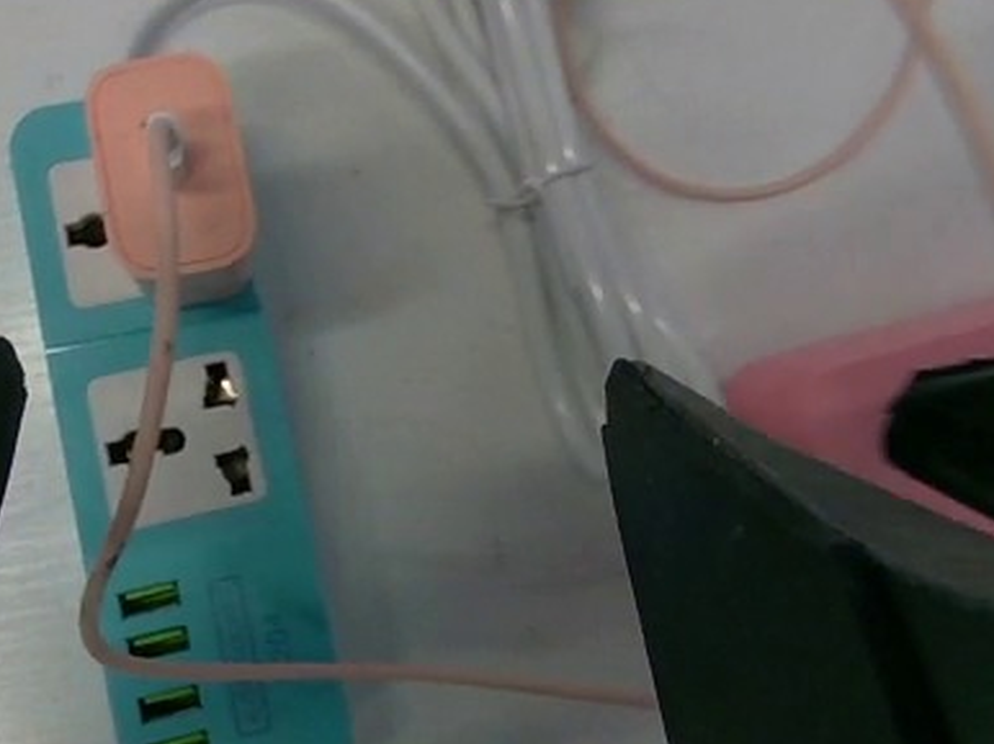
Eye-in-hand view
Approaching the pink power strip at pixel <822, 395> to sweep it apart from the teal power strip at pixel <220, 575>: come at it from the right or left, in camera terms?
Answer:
left
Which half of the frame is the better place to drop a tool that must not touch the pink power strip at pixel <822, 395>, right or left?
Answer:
left
